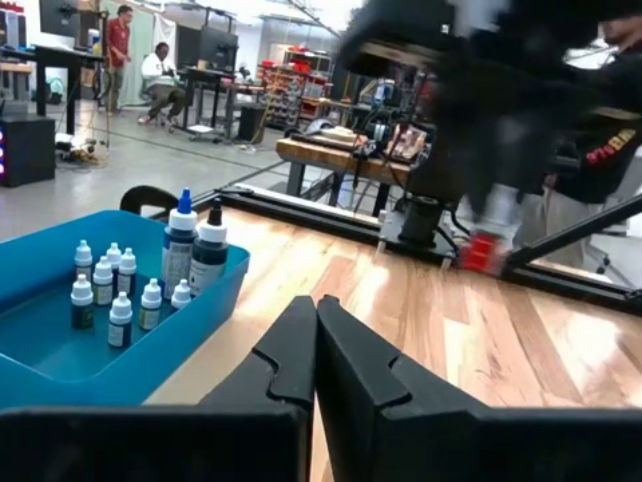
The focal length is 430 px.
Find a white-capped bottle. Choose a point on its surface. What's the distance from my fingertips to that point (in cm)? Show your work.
Where the fingertips would meet: pixel (320, 320), depth ≈ 11.0 cm
White-capped bottle: pixel (121, 312), depth ≈ 37.6 cm
Forward = object depth - fingertip depth = 37.6 - 11.0 = 26.6 cm
Right of the fingertips ≈ -14.8 cm
Down from the fingertips ≈ 4.0 cm
Total distance = √(forward² + right² + down²) = √(26.6² + (-14.8)² + 4.0²) = 30.7 cm
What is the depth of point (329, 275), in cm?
62.6
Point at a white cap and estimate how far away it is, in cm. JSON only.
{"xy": [183, 289], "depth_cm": 42.6}
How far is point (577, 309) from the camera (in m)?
0.661
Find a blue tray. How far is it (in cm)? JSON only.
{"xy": [23, 350], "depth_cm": 35.6}
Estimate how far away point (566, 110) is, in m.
0.232
